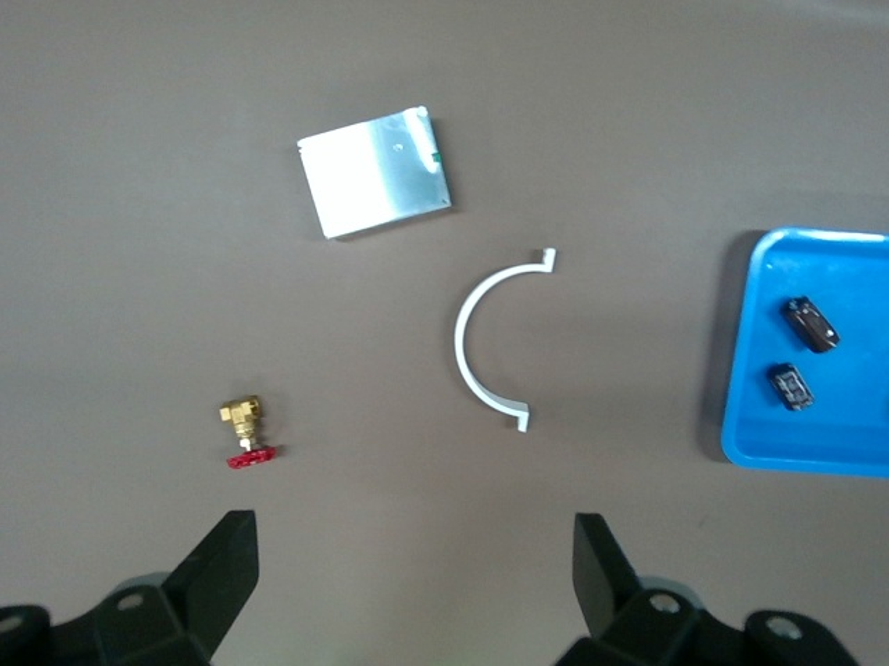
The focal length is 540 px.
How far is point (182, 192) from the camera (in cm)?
56.6
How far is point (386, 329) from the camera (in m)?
0.592
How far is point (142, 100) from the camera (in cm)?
55.1
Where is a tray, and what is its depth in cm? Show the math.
Location: (838, 269)
Opposite edges: (804, 471), (819, 230)
Span in pixels = sqrt((819 - 804)^2 + (471 - 230)^2) = 241 px
Physical span ≈ 26.3 cm
Depth = focal length * physical span / span in pixels = 540 * 26.3 / 241 = 58.9 cm
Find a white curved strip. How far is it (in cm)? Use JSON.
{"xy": [514, 408], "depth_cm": 58.5}
